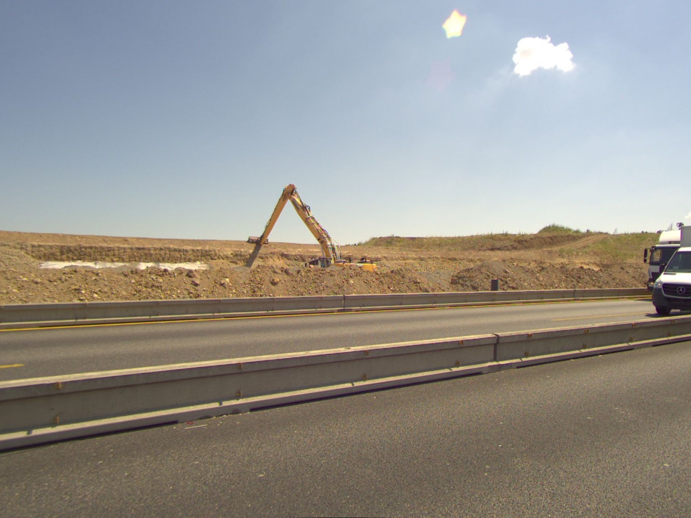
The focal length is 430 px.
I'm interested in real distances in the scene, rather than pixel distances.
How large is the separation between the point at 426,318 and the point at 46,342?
26.9ft

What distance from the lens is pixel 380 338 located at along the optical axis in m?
7.92

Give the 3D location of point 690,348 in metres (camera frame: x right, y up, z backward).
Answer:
(6.27, -1.56, -7.74)

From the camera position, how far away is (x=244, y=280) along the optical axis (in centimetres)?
1770

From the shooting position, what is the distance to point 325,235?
1236 inches

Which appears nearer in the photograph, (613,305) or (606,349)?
(606,349)

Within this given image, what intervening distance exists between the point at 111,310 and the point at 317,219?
23793 millimetres

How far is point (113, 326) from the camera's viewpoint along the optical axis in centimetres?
893

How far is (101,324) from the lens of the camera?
9.35 meters

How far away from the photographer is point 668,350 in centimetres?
745

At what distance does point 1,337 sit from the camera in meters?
7.51

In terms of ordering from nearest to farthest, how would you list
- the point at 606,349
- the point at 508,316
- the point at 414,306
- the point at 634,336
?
the point at 606,349 → the point at 634,336 → the point at 508,316 → the point at 414,306

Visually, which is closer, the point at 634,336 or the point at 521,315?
the point at 634,336

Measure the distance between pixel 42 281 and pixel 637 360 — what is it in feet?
54.0

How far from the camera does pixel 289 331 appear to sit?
28.2 ft

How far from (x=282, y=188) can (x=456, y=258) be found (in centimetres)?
2661

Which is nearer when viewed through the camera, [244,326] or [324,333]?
[324,333]

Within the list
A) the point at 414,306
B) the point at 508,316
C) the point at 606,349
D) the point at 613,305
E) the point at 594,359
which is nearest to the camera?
the point at 594,359

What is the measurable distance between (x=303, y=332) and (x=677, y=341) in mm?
7366

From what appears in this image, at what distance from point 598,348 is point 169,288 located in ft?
45.7

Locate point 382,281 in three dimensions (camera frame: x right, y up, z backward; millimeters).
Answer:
(1811, -1077, -20799)

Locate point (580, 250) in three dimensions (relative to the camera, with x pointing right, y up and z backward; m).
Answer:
(39.90, 1.36, -72.40)

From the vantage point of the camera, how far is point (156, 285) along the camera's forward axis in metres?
15.9
